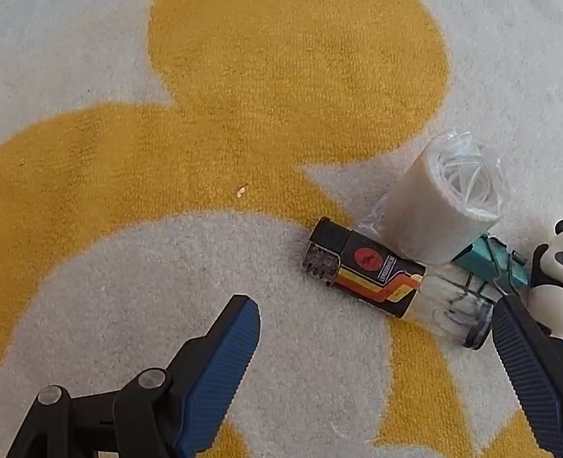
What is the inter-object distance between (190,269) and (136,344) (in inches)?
1.61

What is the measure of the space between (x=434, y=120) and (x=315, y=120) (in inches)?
2.20

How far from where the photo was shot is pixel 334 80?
0.168 meters

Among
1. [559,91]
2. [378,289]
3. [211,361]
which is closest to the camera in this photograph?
[211,361]

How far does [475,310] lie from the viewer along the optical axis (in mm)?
143

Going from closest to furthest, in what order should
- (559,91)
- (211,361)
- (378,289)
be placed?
(211,361) → (378,289) → (559,91)

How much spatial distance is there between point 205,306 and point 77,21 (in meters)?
0.175

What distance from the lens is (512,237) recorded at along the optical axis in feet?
0.500

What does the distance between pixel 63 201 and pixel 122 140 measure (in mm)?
41

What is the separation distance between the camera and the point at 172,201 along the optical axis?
0.161m

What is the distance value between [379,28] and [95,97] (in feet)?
0.487

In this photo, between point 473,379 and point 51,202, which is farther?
point 51,202

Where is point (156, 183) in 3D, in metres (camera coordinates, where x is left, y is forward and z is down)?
(0.056, 0.163, -0.019)

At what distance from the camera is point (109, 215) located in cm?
16.1

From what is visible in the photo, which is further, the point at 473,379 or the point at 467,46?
the point at 467,46

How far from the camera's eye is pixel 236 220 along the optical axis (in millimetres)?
159

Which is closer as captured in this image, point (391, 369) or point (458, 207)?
point (458, 207)

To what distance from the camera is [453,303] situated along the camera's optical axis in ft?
0.476

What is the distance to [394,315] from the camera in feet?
0.473

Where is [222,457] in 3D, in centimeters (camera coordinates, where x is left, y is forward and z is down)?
(3.0, 14.3, 9.5)

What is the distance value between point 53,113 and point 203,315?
129mm

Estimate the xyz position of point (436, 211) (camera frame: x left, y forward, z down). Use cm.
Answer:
(-4.9, 11.6, -0.5)

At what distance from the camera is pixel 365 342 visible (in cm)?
14.9
